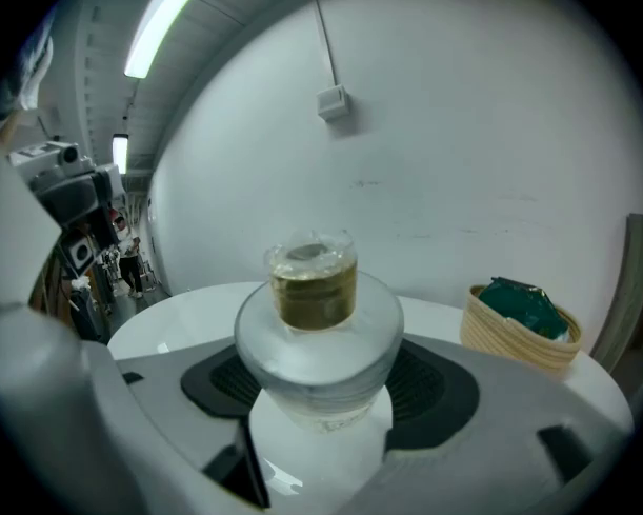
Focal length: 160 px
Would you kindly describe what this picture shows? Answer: A gripper is positioned at a white table, with a clear container and a smaller one holding yellowish-brown contents in front of it, a basket with a green packet to the right, and a person in the background on the left.
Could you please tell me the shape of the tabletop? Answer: The tabletop has a rounded shape.
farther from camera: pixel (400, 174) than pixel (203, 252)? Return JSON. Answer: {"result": false}
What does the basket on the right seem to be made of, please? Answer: Woven natural fibre or rope
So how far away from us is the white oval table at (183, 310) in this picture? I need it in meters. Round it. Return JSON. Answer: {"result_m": 0.44}
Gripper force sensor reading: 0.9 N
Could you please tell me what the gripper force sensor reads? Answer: The gripper force sensor reads 0.9 N.
